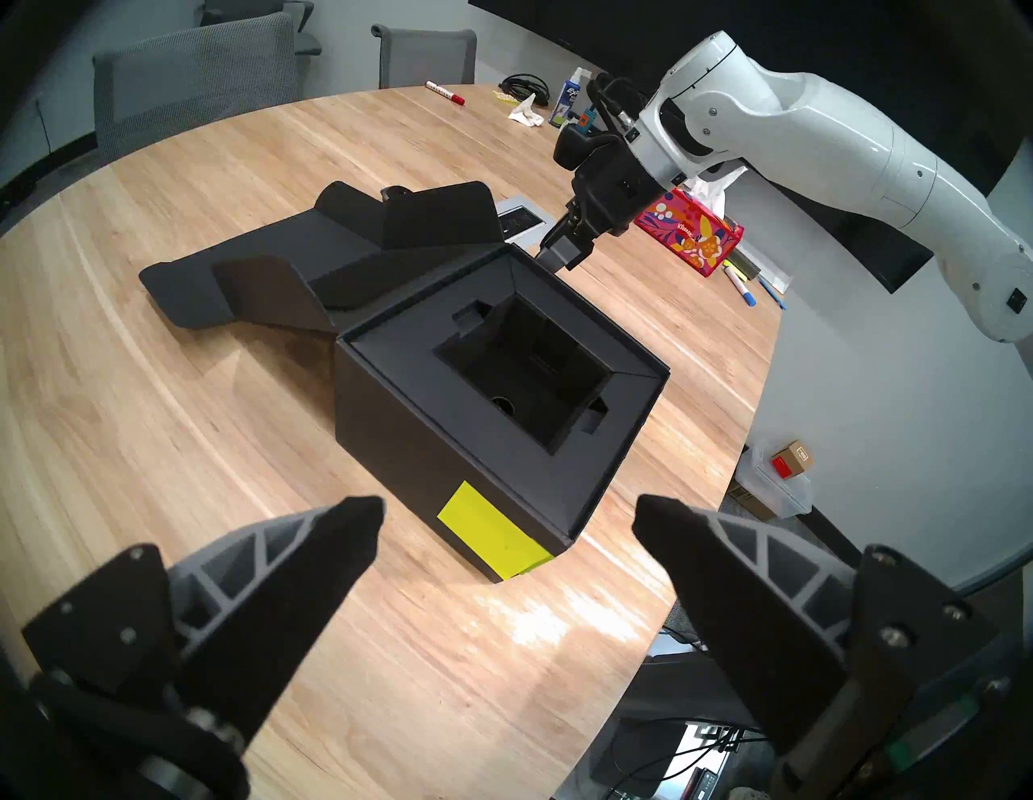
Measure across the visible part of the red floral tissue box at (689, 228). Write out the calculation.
Physical size ≈ 12.1 cm
Edges: (672, 251), (705, 207)
Apparent size = √((705 − 672)² + (251 − 207)²) = 55 px
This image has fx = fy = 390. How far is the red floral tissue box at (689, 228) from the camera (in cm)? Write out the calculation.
Distance = focal length × physical size ÷ apparent size = 390 × 12.1 ÷ 55 = 85.8 cm
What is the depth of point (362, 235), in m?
0.54
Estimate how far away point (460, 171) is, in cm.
76.6
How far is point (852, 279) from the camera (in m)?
1.10
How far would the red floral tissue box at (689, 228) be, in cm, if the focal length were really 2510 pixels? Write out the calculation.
Distance = focal length × physical size ÷ apparent size = 2510 × 12.1 ÷ 55 = 552.2 cm
